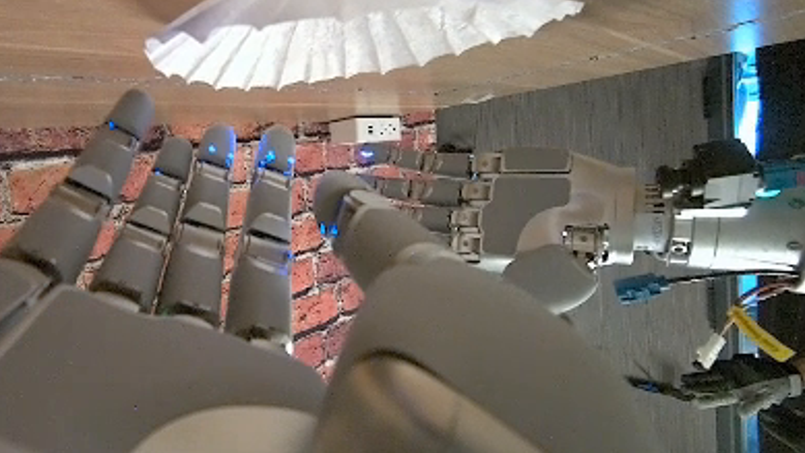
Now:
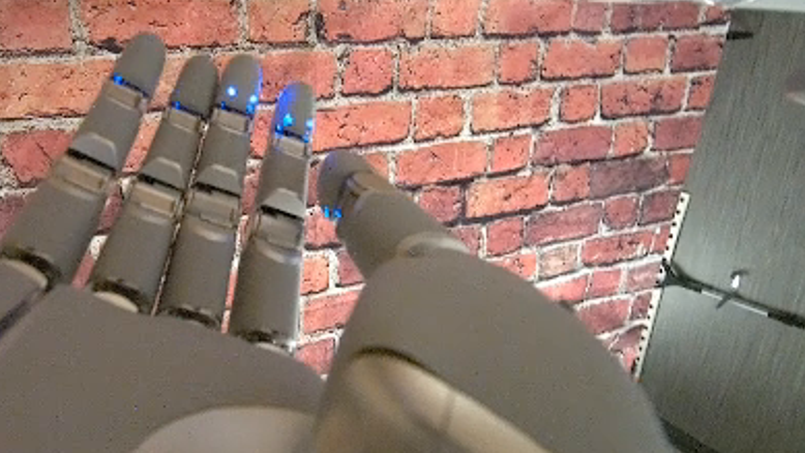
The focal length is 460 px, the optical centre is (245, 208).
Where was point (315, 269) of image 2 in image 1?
hidden
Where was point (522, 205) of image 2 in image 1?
[318, 321]
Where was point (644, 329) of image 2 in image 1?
hidden
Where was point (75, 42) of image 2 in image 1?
out of view
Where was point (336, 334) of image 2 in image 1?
out of view
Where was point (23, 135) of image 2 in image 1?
out of view
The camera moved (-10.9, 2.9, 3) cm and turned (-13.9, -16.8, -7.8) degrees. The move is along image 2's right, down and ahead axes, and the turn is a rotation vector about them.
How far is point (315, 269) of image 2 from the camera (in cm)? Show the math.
In image 1: hidden, so can't triangulate
Depth by eye ~ 70.8 cm
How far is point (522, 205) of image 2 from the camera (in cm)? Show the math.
In image 1: (318, 321)
Lens distortion: small, but non-square pixels can throw off triangulation
Depth by eye ~ 82.4 cm
